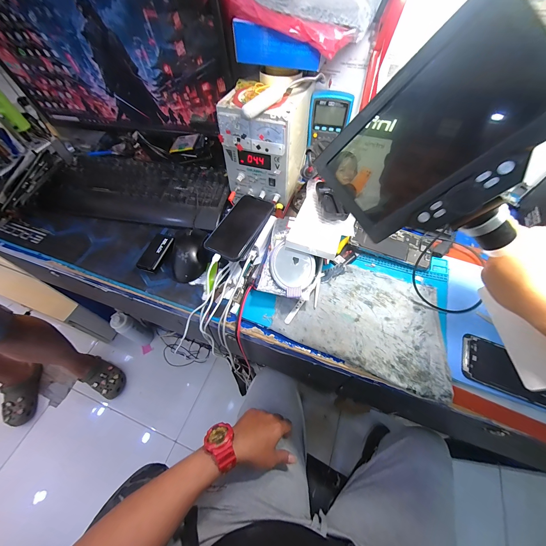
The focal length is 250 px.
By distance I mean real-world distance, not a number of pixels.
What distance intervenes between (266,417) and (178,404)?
1028 millimetres

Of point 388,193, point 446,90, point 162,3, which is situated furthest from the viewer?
point 162,3

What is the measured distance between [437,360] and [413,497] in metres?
0.317

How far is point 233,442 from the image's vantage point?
0.426 meters

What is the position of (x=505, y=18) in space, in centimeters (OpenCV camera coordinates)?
(16.4, -18.0, 17.3)

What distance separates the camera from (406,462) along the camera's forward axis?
1.741 feet

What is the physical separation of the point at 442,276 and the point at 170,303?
0.524 meters

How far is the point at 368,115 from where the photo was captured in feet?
0.779

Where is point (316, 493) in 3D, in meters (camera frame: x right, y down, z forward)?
(0.098, 0.497, 0.555)

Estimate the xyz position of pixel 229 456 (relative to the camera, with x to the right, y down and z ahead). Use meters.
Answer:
(-0.071, 0.302, 0.405)

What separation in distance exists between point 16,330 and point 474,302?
1.340 meters

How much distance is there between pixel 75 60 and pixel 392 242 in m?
0.794

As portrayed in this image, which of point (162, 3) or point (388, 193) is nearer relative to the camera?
point (388, 193)

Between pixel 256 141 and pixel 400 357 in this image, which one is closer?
pixel 400 357

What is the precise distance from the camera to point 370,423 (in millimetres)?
1032

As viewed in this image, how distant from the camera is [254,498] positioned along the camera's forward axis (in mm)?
456

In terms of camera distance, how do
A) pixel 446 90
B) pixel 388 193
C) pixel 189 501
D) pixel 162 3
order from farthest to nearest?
pixel 162 3
pixel 189 501
pixel 388 193
pixel 446 90

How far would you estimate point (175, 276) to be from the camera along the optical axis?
0.495 meters

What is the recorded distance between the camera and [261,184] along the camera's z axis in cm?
55.0

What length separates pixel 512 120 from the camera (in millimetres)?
197

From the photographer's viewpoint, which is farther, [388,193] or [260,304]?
[260,304]

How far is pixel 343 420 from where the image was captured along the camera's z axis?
1050 mm

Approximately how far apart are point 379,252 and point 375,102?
318 millimetres
